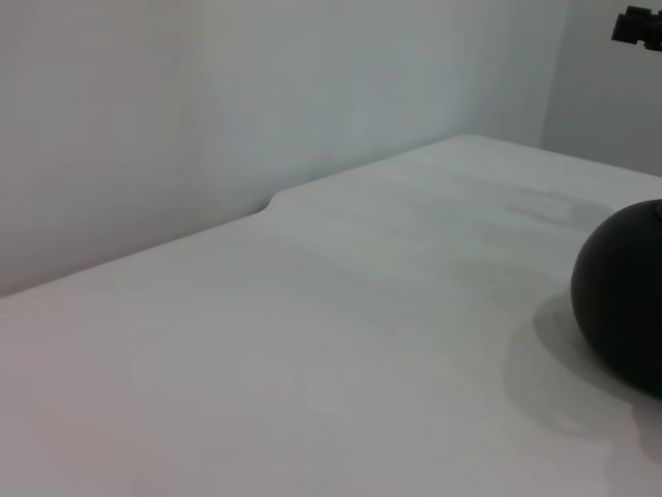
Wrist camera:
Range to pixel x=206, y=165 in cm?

50.6 cm

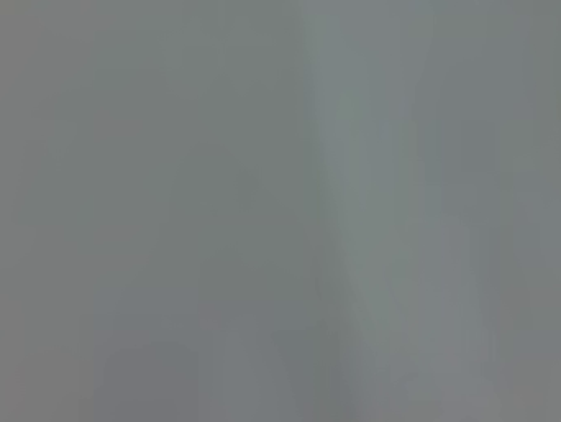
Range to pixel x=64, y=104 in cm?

55.4 cm

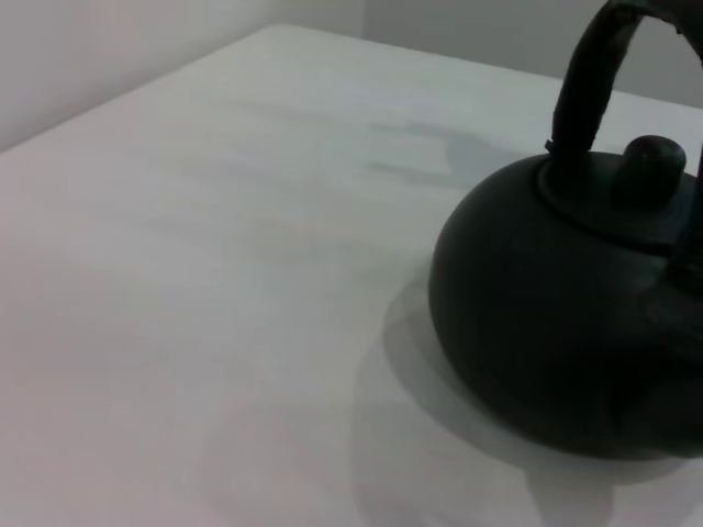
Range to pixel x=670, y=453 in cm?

21.7 cm

